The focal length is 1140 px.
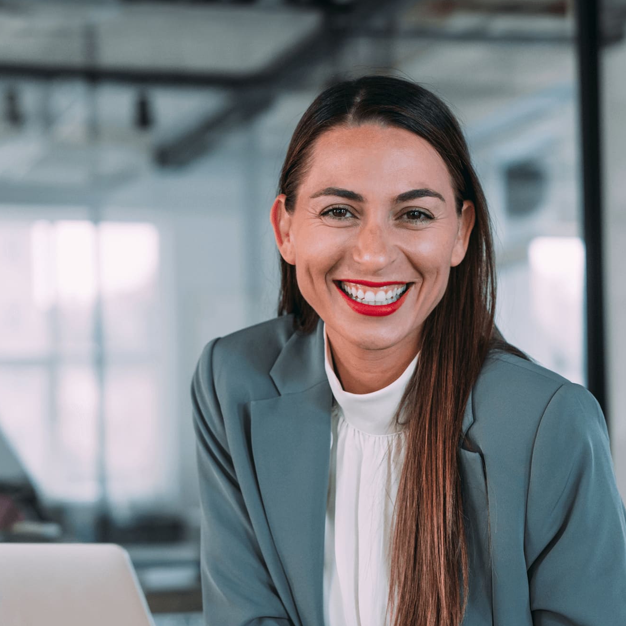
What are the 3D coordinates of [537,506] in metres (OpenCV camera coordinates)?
(0.24, 0.21, 1.20)

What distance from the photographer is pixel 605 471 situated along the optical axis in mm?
1215

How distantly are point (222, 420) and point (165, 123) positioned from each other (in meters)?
3.11

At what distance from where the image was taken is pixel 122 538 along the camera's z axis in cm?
421

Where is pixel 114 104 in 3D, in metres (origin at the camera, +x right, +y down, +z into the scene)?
(-0.75, -0.79, 4.35)

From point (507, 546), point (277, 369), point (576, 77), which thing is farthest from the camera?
point (576, 77)

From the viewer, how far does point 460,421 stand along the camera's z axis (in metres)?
1.29

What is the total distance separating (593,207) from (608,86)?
424mm

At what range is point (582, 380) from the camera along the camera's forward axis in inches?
161

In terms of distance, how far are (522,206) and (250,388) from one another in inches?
113

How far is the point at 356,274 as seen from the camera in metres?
1.31

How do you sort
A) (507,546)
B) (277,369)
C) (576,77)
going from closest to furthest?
(507,546) → (277,369) → (576,77)

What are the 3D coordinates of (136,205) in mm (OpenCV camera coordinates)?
(-665, -406, 4331)

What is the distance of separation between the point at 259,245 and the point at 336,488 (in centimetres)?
298

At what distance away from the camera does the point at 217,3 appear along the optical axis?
175 inches

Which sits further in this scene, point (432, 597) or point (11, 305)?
point (11, 305)

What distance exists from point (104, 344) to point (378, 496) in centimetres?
297

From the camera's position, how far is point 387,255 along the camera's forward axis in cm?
127

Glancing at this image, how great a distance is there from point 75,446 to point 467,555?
10.1 feet

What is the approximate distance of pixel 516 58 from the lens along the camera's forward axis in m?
4.22

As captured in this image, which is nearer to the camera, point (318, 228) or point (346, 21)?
point (318, 228)

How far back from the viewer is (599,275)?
3957 mm

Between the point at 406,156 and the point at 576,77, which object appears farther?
the point at 576,77
